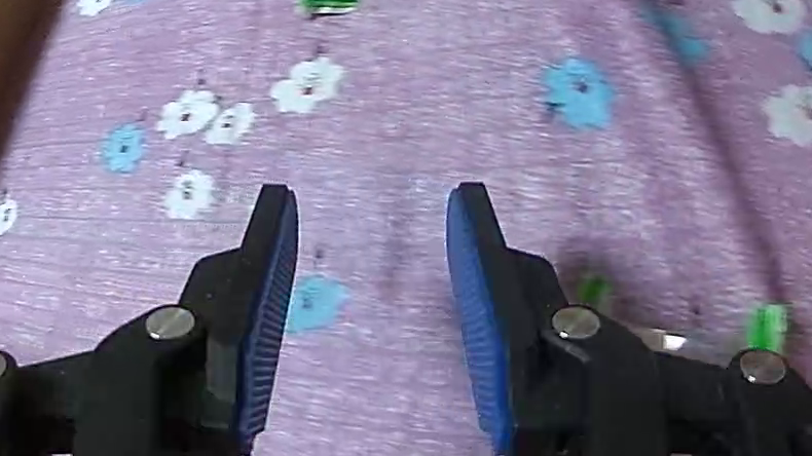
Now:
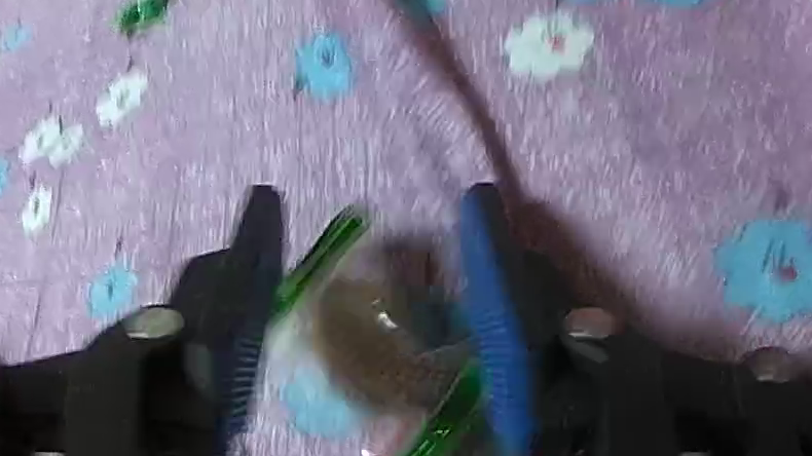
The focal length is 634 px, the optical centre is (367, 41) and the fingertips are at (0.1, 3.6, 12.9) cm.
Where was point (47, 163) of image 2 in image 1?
[203, 143]
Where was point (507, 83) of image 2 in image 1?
[769, 144]
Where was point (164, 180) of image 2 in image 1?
[382, 189]
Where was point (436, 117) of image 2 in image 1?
[707, 166]
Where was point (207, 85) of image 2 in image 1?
[430, 90]
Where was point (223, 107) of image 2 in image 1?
[455, 118]
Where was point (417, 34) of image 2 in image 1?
[687, 79]
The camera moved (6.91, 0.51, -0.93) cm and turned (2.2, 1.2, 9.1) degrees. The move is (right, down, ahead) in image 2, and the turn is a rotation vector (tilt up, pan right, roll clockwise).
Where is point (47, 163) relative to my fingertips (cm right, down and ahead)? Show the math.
Match in image 1: (203, 143)
Lens distortion: too large to triangulate
Depth by eye ≈ 22.1 cm
Right of the camera ≈ -12.4 cm
Down from the camera ≈ 4.7 cm
From the fingertips = (right, down, depth) − fingertips = (-12.4, 4.7, 22.1) − (0.1, 3.6, 12.9) = (-12.5, 1.1, 9.2) cm
Is that point where the fingertips would close? no
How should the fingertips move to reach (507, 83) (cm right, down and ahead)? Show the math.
Match in image 1: (769, 144)
Lens distortion: too large to triangulate
Depth by eye ≈ 14.6 cm
Right of the camera = (x − centre x) × depth / focal length = (507 − 367) × 14.6 / 634 = 3.2 cm
Down from the camera = (y − centre y) × depth / focal length = (83 − 41) × 14.6 / 634 = 1.0 cm
From the fingertips = (right, down, depth) − fingertips = (3.2, 1.0, 14.6) − (0.1, 3.6, 12.9) = (3.1, -2.6, 1.7) cm
Is that point where the fingertips would close? no
